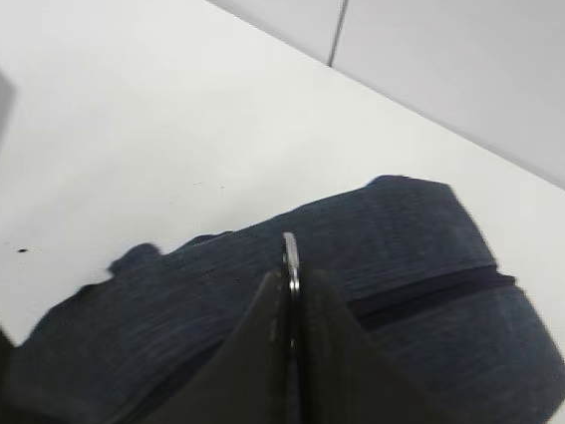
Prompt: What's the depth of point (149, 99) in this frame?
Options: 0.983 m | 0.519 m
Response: 0.519 m

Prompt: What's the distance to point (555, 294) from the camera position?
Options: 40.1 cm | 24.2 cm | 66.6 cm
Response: 40.1 cm

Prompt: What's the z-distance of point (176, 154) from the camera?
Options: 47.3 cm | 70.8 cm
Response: 47.3 cm

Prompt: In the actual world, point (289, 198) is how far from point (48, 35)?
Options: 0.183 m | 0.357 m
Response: 0.357 m

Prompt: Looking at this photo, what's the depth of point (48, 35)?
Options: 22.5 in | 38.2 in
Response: 22.5 in

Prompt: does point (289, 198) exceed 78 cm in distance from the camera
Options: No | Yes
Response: No

